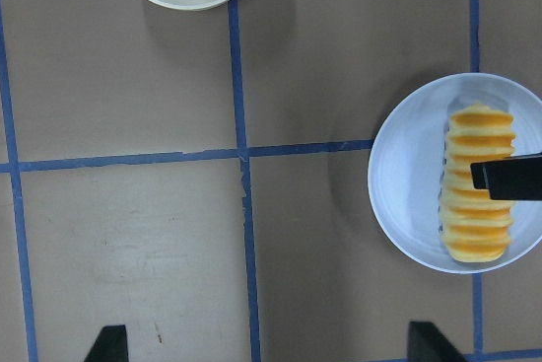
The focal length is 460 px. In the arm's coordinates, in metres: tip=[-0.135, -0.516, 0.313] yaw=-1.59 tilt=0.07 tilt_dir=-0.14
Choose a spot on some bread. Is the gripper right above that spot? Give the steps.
Bread: at (477, 221)
Going straight down, the gripper lands at: (241, 210)
Offset right in the image ≈ 0.226 m
Offset up in the image ≈ -0.011 m
Image right, in the arm's axes = (cos(yaw), sin(yaw)) = (cos(-1.59), sin(-1.59)) = (-0.019, -1.000)
Image up, in the arm's axes = (-sin(yaw), cos(yaw)) = (1.000, -0.019)
Move = offset right × image right + offset up × image up = 0.226 × (-0.019, -1.000) + (-0.011) × (1.000, -0.019) = (-0.015, -0.226) m
Goal = tip + move = (-0.135, -0.516) + (-0.015, -0.226) = (-0.150, -0.742) m
Distance to move = √((-0.015)² + (-0.226)²) = 0.226 m
Lined up (within 0.02 m)? 0.226 ≥ 0.02, so no
